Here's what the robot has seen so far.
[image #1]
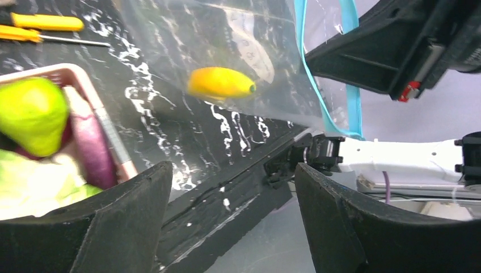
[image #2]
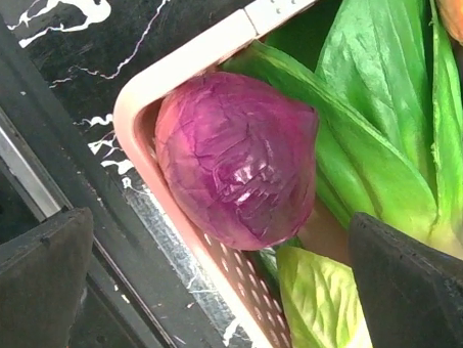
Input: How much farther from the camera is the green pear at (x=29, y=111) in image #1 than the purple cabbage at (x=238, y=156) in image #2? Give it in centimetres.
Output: 9.8 cm
